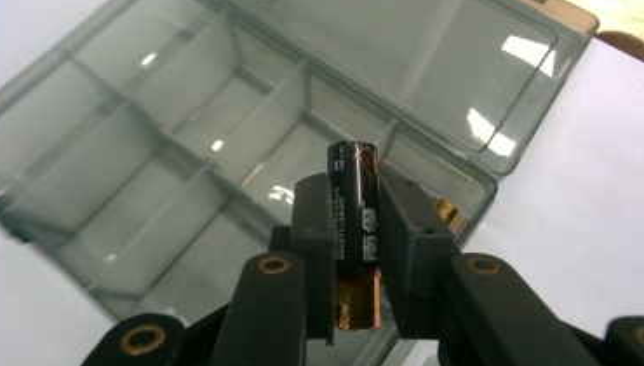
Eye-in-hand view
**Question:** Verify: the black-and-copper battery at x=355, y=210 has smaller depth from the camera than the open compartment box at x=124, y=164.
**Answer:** Yes.

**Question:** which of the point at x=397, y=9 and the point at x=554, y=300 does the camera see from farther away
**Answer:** The point at x=397, y=9.

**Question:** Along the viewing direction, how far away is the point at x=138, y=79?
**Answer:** Approx. 0.216 m.

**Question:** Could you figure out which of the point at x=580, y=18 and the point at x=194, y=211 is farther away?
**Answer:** The point at x=580, y=18.

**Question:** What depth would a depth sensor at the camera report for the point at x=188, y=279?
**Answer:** Approx. 0.175 m.

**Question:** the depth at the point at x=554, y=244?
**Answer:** Approx. 0.181 m.

